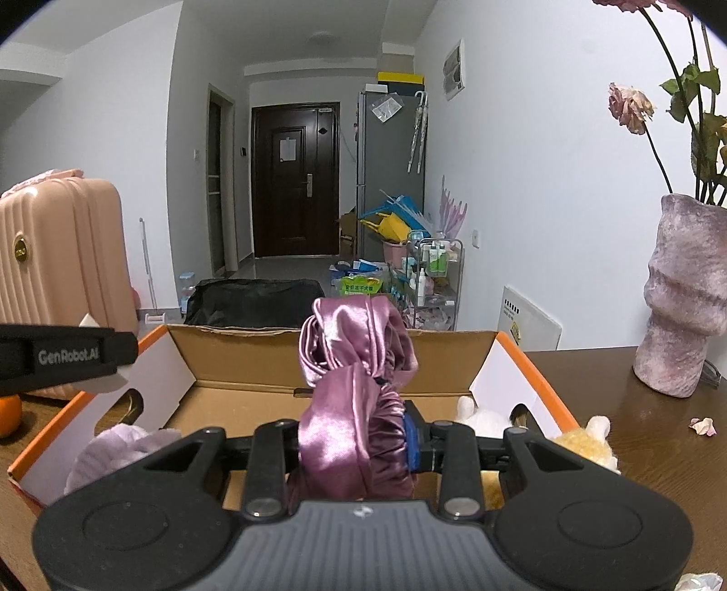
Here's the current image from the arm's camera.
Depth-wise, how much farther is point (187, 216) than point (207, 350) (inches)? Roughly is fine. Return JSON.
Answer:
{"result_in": 86}
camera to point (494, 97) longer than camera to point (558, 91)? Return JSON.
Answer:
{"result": true}
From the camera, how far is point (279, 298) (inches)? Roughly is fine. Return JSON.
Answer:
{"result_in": 41}
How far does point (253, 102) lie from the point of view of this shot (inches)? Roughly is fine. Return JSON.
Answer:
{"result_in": 142}
